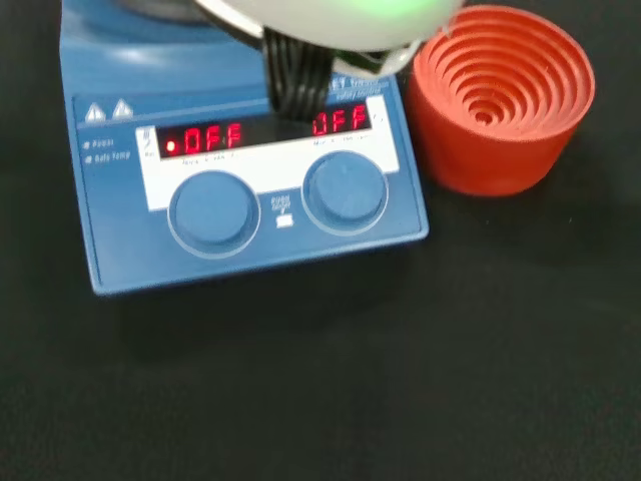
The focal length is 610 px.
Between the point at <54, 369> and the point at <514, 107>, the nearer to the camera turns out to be the point at <54, 369>.
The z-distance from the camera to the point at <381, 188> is two hundred eighty millimetres.
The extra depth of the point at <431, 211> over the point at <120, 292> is sixty-eight millimetres.
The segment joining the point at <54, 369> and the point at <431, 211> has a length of two hundred two millimetres.
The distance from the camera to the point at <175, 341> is two hundred ninety millimetres.
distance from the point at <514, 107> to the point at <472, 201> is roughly fifty-six millimetres
